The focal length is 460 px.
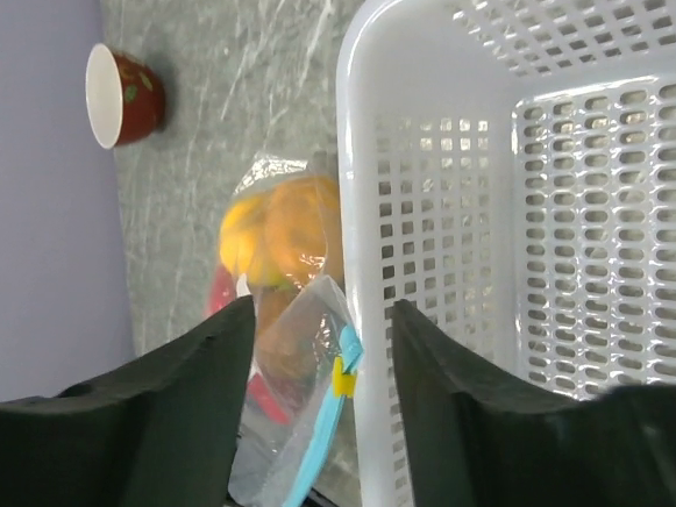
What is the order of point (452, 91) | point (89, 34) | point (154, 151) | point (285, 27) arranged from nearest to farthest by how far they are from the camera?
1. point (452, 91)
2. point (285, 27)
3. point (154, 151)
4. point (89, 34)

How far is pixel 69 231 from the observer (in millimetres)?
691

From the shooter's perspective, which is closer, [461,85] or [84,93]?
[461,85]

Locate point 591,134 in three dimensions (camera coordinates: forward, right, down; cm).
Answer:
(23.0, 12.9, -6.1)

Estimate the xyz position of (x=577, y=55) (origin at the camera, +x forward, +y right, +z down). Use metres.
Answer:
(0.209, 0.111, -0.092)

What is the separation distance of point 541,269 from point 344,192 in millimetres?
125

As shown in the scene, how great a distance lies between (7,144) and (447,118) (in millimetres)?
648

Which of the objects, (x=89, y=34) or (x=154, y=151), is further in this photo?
(x=89, y=34)

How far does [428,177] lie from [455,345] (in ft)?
0.491

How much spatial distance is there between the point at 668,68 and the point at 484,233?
0.372 ft

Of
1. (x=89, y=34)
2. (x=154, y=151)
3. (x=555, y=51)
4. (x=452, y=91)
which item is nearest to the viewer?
(x=555, y=51)

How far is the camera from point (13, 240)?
0.643m

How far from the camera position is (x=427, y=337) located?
10.7cm

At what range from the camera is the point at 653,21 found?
0.179 m

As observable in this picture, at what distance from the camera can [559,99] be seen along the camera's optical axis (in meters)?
0.239

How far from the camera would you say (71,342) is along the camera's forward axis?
0.713 metres

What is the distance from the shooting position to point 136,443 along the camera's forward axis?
6.4 centimetres

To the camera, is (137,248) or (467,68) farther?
(137,248)

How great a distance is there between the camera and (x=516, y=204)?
26.3cm

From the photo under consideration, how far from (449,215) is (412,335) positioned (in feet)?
0.495

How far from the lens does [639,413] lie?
0.033 m

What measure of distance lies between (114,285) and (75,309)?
6.8 cm

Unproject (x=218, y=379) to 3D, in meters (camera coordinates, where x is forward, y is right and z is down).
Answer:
(0.104, -0.027, 0.029)
